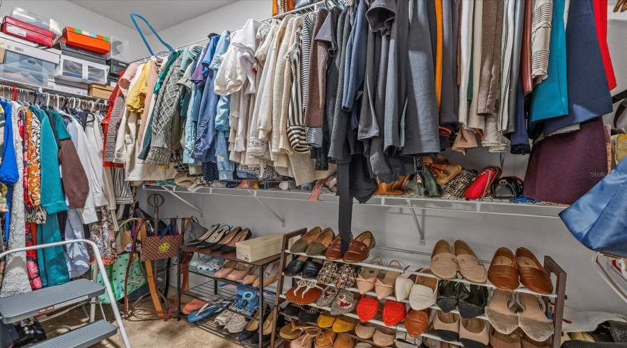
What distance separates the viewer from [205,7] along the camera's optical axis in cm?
255

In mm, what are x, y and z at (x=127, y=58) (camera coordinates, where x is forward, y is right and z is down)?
(2572, -1680, -1046)

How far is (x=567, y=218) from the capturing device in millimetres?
822

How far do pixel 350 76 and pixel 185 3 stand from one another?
226cm

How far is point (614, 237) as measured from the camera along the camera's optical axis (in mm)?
725

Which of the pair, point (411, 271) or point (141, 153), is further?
point (141, 153)

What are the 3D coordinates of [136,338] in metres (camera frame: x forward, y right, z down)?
(1.92, -1.19, 1.11)

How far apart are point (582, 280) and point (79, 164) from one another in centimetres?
299

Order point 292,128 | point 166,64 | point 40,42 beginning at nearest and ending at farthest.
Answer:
point 292,128
point 166,64
point 40,42

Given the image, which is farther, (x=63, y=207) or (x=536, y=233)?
(x=63, y=207)

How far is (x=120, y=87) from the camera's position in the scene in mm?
1926

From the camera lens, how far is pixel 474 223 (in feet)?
5.13

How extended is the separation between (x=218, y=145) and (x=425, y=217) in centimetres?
124

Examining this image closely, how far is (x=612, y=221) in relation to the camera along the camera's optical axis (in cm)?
73

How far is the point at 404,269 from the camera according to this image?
1.46 meters

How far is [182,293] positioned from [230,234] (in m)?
0.52

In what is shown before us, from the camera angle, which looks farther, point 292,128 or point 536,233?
point 536,233

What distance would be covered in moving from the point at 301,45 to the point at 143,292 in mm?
2556

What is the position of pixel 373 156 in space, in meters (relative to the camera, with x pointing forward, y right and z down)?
(0.97, 0.20, -0.06)

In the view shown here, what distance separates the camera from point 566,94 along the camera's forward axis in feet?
2.64

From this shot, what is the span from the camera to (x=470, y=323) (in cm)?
137

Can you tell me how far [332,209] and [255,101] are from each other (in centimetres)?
93

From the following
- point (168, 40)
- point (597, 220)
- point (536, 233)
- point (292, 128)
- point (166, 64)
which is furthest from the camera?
point (168, 40)
